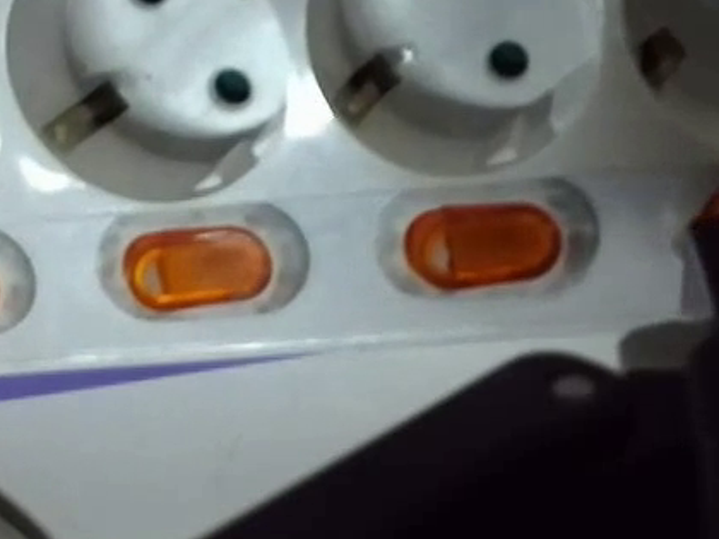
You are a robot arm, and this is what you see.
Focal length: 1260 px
Prompt: Are the camera and the white power strip at <348, 271> separated by more than 9 centimeters?
Response: Yes

Prompt: How far away does the spot at pixel <237, 209> sit from the point where this was shot?
Response: 18 centimeters

Prompt: Give the depth of the spot at pixel <492, 132> relative to the camera.
Response: 17 centimeters

Prompt: I need the actual distance from the white power strip at <348, 271> to the spot at pixel <24, 387>, not the on-screen one.
Response: 8 centimeters

Prompt: From where this photo was taken, how far away is the spot at pixel <235, 402>?
Response: 23 centimeters

Prompt: Compared with the spot at pixel <112, 130>, is the spot at pixel <24, 387> farther from the camera?
Response: Yes

